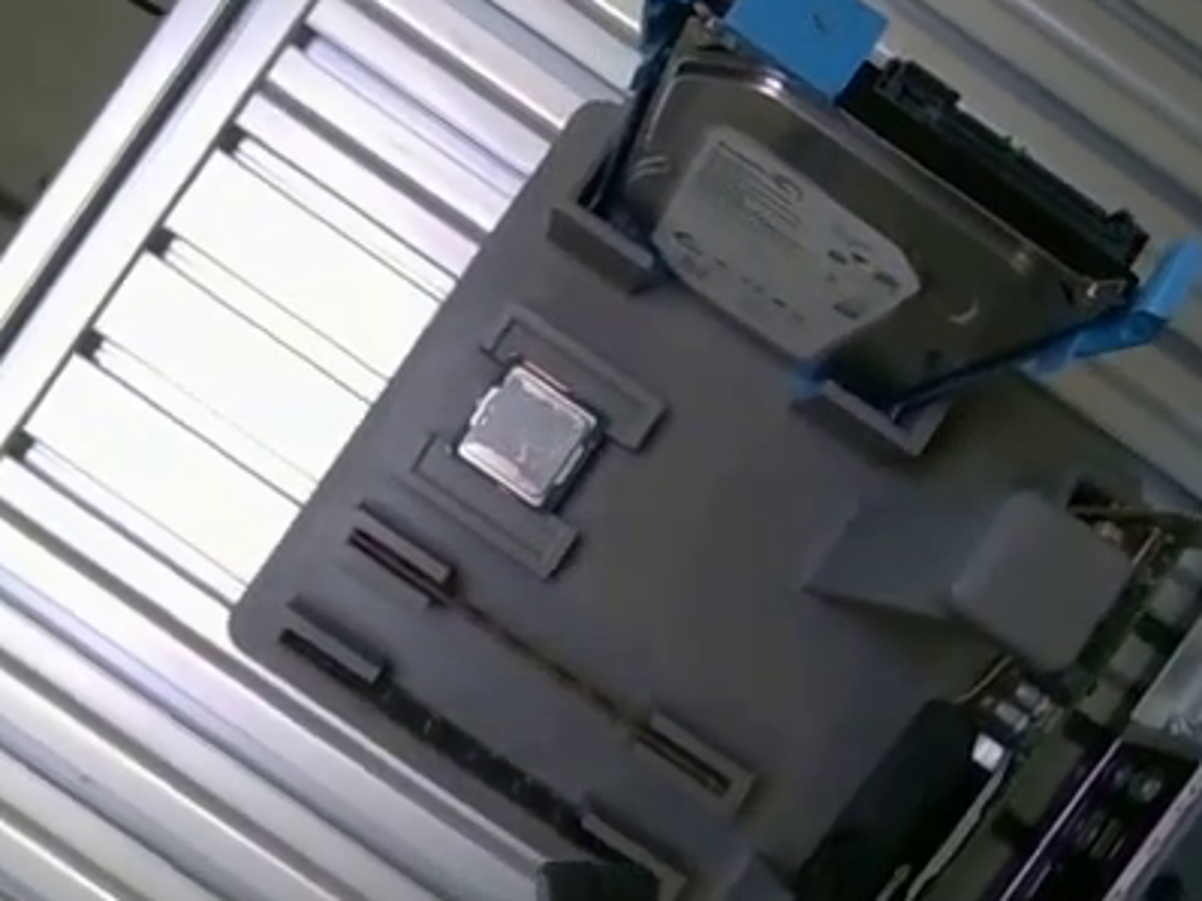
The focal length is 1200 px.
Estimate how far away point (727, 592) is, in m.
0.372
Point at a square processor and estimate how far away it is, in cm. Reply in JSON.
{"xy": [525, 438], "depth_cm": 35.9}
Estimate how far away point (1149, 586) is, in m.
0.296
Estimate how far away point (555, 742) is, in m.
0.371
